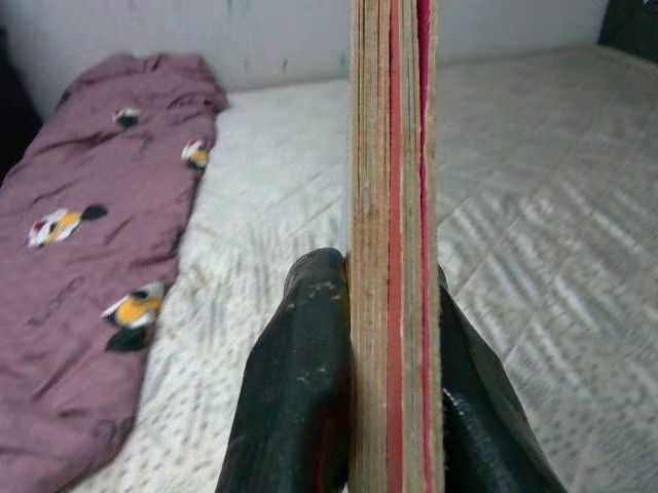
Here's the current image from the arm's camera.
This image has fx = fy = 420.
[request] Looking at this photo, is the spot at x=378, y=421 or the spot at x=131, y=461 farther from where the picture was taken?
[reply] the spot at x=131, y=461
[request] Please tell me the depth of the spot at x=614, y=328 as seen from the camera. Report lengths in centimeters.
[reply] 50 cm
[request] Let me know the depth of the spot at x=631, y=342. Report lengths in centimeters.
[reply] 48 cm
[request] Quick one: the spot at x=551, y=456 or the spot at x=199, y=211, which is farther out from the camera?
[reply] the spot at x=199, y=211
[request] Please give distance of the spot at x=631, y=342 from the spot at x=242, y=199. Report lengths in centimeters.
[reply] 65 cm
